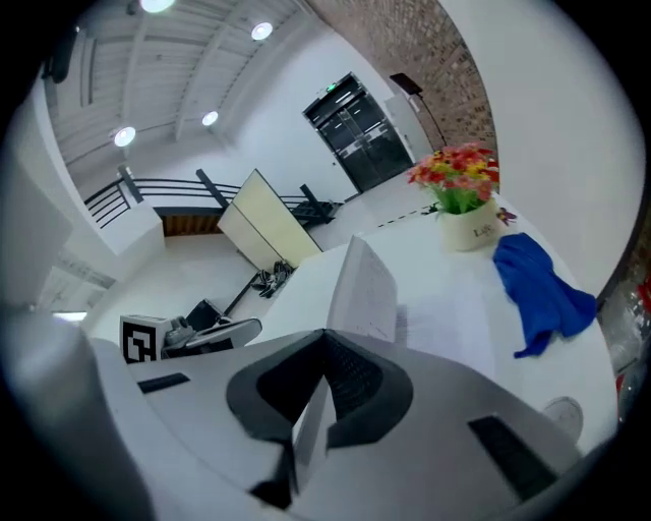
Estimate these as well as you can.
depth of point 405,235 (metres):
0.42
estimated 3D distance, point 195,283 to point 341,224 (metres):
4.08
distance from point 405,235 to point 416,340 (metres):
0.30
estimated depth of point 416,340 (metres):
0.20
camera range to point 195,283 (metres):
3.28
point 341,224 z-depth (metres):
3.65
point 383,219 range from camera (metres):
2.48
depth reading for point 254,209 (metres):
2.48
